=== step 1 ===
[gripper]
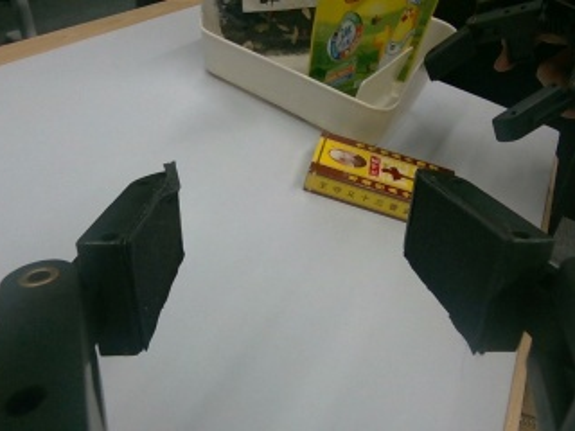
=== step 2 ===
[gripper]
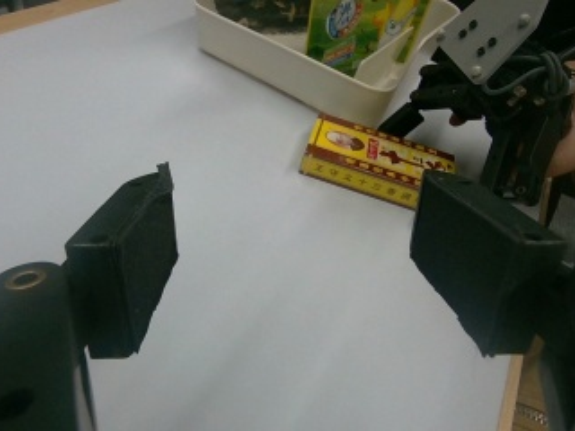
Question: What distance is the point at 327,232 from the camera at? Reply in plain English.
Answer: In camera coordinates, the point at 327,232 has a depth of 28.0 centimetres.

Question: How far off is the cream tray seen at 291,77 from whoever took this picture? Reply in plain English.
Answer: In camera coordinates, the cream tray seen at 291,77 has a depth of 36.5 centimetres.

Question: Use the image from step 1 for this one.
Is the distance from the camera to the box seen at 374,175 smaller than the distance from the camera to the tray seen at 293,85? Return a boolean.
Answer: True

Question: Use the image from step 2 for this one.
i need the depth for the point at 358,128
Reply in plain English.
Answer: Judging by eye, the point at 358,128 is 33.3 centimetres from the camera.

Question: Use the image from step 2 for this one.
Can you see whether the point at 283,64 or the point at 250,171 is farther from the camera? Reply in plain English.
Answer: Of the point at 283,64 and the point at 250,171, the one farther from the camera is the point at 283,64.

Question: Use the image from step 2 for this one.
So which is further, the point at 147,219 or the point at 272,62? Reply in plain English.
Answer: Between the point at 147,219 and the point at 272,62, the greater distance from the camera belongs to the point at 272,62.

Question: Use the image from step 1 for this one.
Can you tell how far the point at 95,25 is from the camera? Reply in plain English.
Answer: The distance from the camera to the point at 95,25 is 47.9 centimetres.

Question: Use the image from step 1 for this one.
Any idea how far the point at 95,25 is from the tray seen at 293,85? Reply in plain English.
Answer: The estimated distance from the tray seen at 293,85 to the point at 95,25 is 29.5 centimetres.

